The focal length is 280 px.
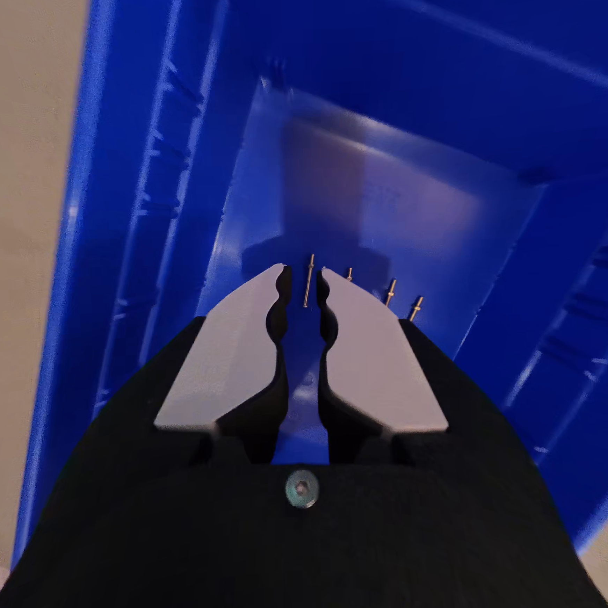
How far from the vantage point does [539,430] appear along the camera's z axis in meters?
0.133

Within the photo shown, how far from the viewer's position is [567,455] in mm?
121

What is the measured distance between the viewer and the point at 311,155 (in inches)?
6.65

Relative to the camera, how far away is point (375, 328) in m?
0.090

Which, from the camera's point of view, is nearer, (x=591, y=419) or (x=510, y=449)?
(x=510, y=449)

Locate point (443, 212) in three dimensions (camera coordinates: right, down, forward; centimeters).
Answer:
(8.7, -5.8, 17.4)

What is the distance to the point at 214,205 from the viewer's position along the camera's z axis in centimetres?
16.5

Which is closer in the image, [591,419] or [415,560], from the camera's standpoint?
[415,560]

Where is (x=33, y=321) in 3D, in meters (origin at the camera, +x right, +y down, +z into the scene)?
(-0.204, 0.012, 0.212)

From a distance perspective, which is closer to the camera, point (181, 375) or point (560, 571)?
point (560, 571)

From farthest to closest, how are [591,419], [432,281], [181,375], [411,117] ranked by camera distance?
[432,281] → [411,117] → [591,419] → [181,375]

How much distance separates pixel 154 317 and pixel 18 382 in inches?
6.84

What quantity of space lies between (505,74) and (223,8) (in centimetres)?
11.4

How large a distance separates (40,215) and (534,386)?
315 mm

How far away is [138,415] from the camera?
65 millimetres

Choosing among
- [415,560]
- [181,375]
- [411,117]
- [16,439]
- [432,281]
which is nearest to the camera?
[415,560]

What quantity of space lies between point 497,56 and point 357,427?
132 mm

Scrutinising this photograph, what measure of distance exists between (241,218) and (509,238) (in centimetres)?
17.2

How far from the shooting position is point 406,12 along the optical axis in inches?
3.59

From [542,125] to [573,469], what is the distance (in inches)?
5.78

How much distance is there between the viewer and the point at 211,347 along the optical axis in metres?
0.082

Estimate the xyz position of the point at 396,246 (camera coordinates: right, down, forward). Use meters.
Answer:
(0.060, -0.038, 0.182)

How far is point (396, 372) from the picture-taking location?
7.6 cm
